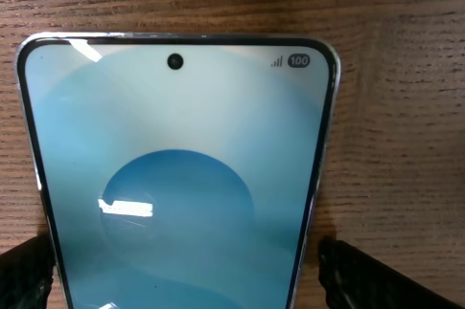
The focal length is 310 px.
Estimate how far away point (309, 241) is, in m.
0.10
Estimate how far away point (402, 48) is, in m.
0.07
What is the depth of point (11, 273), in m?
0.08
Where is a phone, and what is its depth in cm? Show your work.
Location: (178, 119)
Endpoints: (36, 174), (319, 174)
Size in the image = 319 - 36 = 283 px
True size ≈ 7.8 cm
Depth = focal length × true size / size in the image = 310 × 7.8 / 283 = 8.5 cm
